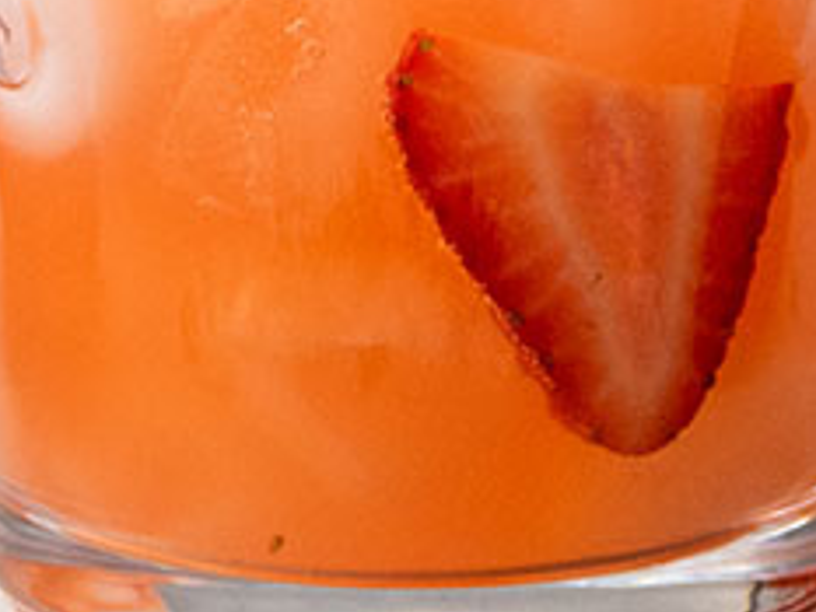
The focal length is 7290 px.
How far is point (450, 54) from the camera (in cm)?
58.0
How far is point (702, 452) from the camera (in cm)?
59.2
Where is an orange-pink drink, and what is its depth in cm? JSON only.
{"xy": [418, 8], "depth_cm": 58.0}
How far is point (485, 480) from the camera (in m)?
0.585
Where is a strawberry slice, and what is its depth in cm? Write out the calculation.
Location: (597, 218)
Edge pixels: (436, 33), (716, 372)
Size in the image = √((716 − 436)² + (372 − 33)²) = 440 px
True size ≈ 3.5 cm
Distance = focal length × true size / size in the image = 7290 × 3.5 / 440 = 58.0 cm
